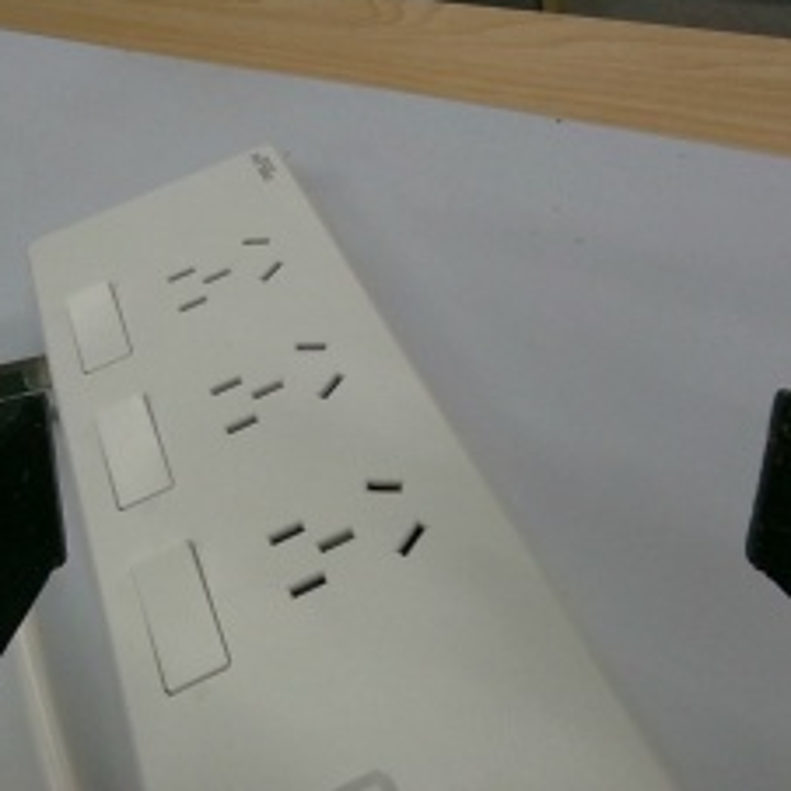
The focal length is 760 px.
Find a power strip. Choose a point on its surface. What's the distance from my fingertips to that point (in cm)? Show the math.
Where the fingertips would meet: pixel (394, 415), depth: about 11.2 cm
Power strip: pixel (355, 656), depth: about 14.5 cm
Ahead = object depth - fingertip depth = 14.5 - 11.2 = 3.3 cm
Right of the fingertips: about -0.5 cm
Down from the fingertips: about 4.8 cm
Total distance = sqrt(ahead^2 + right^2 + down^2) = sqrt(3.3^2 + (-0.5)^2 + 4.8^2) = 5.8 cm
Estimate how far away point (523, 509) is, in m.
0.18
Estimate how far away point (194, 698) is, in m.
0.15
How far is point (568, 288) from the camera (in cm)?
22.0
